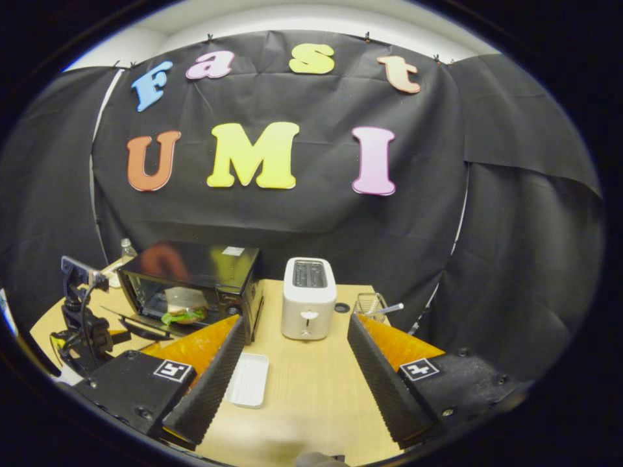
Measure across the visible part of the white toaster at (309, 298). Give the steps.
True size ~ 11.7 cm
Edge pixels: (282, 297), (335, 300)
Apparent size = sqrt((335 - 282)**2 + (300 - 297)**2) = 53 px
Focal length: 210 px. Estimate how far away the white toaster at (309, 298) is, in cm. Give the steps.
Distance from the camera = focal length * true size / apparent size = 210 * 11.7 / 53 = 46.4 cm
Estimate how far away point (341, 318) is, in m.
0.574
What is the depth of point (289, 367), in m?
0.388
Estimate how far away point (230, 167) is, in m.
0.751
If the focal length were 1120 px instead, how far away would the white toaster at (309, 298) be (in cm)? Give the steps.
Distance from the camera = focal length * true size / apparent size = 1120 * 11.7 / 53 = 247.2 cm
